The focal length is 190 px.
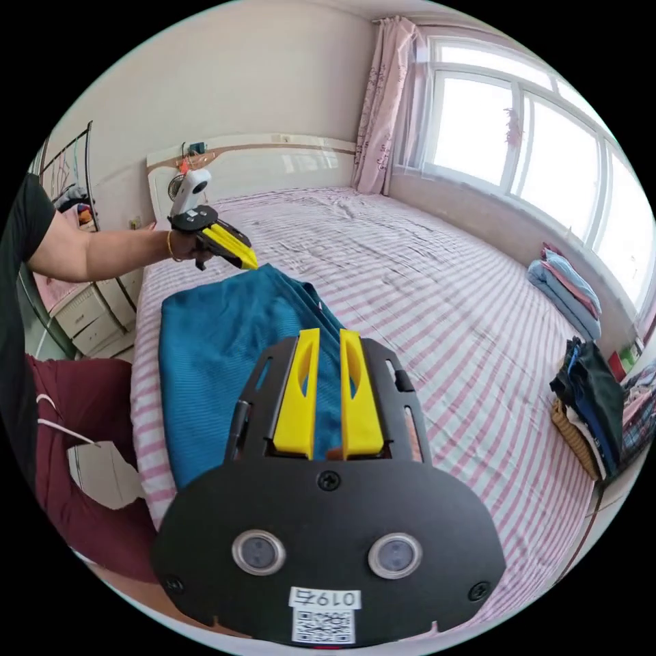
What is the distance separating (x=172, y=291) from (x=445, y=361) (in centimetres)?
79.5

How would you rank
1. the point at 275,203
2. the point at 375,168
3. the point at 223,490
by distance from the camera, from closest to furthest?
the point at 223,490 → the point at 275,203 → the point at 375,168

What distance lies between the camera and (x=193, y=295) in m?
0.436

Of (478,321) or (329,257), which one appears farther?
(329,257)

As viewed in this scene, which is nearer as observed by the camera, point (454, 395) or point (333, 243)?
point (454, 395)

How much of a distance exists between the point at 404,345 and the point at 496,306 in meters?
0.492

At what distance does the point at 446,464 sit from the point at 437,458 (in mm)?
20

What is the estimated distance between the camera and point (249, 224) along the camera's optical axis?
904mm

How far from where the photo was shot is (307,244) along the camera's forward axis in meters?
0.752

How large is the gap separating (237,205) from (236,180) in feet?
1.087

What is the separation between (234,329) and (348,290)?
1.036ft

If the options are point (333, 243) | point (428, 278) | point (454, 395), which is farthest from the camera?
point (333, 243)

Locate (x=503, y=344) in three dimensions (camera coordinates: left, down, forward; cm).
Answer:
(-50.2, 3.1, 42.3)

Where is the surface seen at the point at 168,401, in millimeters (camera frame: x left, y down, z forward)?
(251, 105, 221)

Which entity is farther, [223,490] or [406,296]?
[406,296]

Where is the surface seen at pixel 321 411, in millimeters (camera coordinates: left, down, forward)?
(14, 120, 283)

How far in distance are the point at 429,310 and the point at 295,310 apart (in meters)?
0.362

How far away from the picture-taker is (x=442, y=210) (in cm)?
146.7

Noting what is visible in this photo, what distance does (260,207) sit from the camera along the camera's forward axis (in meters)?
1.172

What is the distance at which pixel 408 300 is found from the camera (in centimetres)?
51.7

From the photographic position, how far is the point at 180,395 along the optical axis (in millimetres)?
237

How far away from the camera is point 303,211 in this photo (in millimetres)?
1104

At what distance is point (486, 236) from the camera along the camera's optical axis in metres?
1.241
